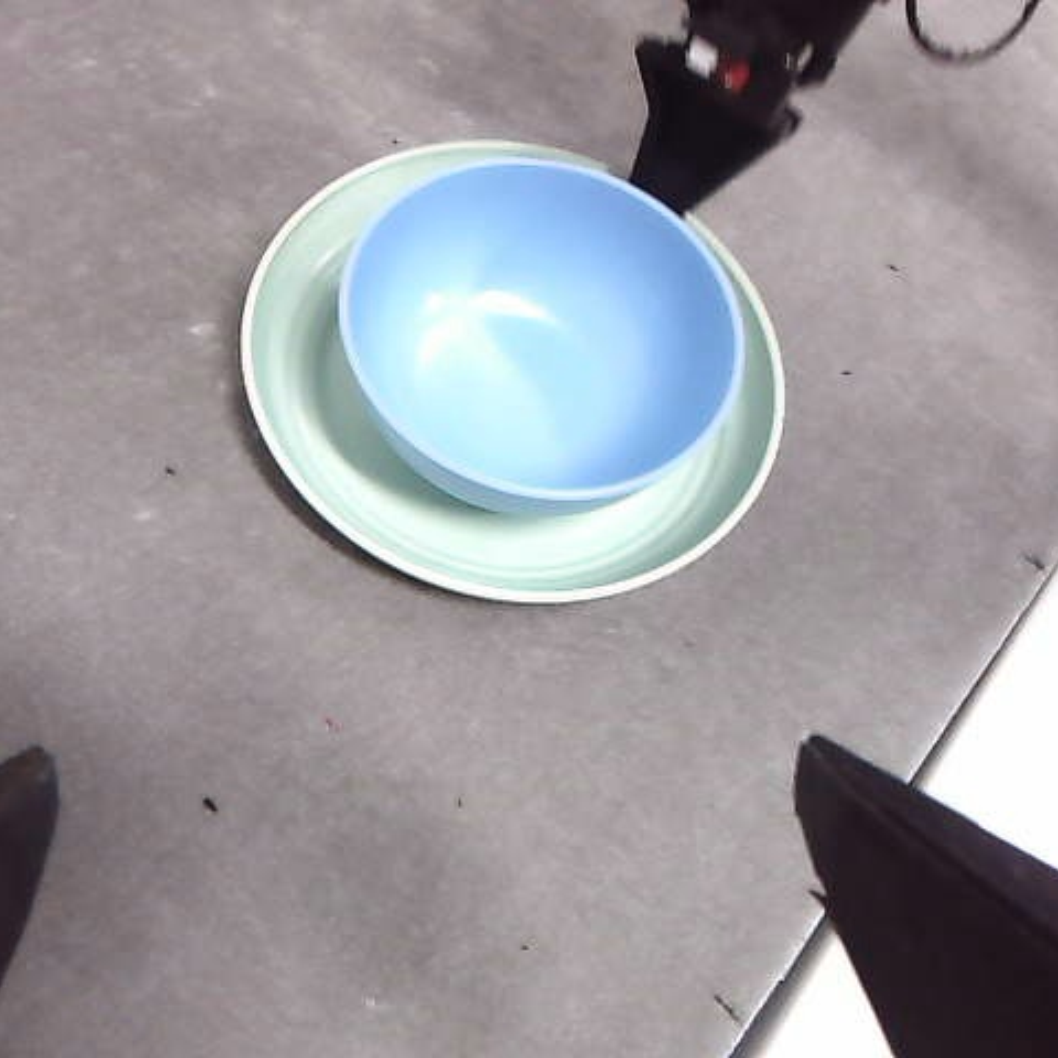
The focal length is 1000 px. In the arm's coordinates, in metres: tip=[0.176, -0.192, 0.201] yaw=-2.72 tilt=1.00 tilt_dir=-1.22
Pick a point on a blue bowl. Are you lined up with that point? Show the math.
Blue bowl: at (543, 329)
Spot straight below the gripper: (370, 1047)
Gap right in the image ~ 0.061 m
Gap up in the image ~ 0.256 m
Image right, in the arm's axes = (cos(yaw), sin(yaw)) = (cos(-2.72), sin(-2.72)) = (-0.912, -0.409)
Image up, in the arm's axes = (-sin(yaw), cos(yaw)) = (0.409, -0.912)
Move = gap right * image right + gap up * image up = 0.061 * (-0.912, -0.409) + 0.256 * (0.409, -0.912) = (0.049, -0.258) m
Target = tip + move = (0.176, -0.192) + (0.049, -0.258) = (0.225, -0.450) m
Distance to move = sqrt(0.049**2 + (-0.258)**2) = 0.263 m
Lined up (within 0.02 m)? 0.263 >= 0.02, so no
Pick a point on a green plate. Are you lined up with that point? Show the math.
Green plate: at (613, 549)
Spot straight below the gripper: (370, 1047)
Gap right in the image ~ 0.081 m
Gap up in the image ~ 0.156 m
Image right, in the arm's axes = (cos(yaw), sin(yaw)) = (cos(-2.72), sin(-2.72)) = (-0.912, -0.409)
Image up, in the arm's axes = (-sin(yaw), cos(yaw)) = (0.409, -0.912)
Move = gap right * image right + gap up * image up = 0.081 * (-0.912, -0.409) + 0.156 * (0.409, -0.912) = (-0.010, -0.175) m
Target = tip + move = (0.176, -0.192) + (-0.010, -0.175) = (0.166, -0.367) m
Distance to move = sqrt((-0.010)**2 + (-0.175)**2) = 0.175 m
Lined up (within 0.02 m)? 0.175 >= 0.02, so no
